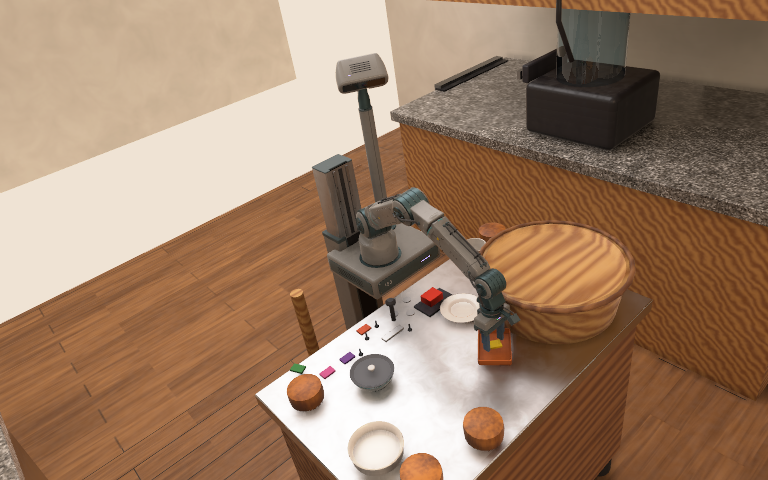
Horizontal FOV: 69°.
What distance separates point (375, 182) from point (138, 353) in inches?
79.49

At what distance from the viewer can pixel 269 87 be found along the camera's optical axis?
731.4 centimetres

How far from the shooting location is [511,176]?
294.0 centimetres

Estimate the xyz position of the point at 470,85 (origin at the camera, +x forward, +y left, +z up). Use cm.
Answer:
(358.1, -55.0, 98.3)

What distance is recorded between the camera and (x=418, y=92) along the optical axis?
4.849m

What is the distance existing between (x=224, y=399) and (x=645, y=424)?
2.026 metres

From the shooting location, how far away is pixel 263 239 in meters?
4.209

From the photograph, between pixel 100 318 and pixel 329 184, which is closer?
pixel 329 184

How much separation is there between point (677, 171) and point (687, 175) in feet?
0.157

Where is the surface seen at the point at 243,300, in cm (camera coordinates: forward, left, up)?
(361.7, 90.3, -38.9)

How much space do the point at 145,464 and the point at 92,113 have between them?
4603 mm

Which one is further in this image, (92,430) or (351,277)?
(92,430)

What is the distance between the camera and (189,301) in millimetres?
3694

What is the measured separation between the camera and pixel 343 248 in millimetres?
2265

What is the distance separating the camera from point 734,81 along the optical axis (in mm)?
2951

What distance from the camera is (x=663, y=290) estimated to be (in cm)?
255.7

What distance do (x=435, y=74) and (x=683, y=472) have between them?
11.023 ft

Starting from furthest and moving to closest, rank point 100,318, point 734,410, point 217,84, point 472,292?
point 217,84 → point 100,318 → point 734,410 → point 472,292

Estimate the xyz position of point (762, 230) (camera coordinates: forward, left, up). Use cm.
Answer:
(209.9, -141.1, 3.5)

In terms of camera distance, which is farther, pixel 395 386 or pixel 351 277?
pixel 351 277

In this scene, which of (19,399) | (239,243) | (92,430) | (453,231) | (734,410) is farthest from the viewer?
(239,243)

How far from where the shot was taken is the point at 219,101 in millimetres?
6928

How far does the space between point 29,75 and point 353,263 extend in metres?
5.067
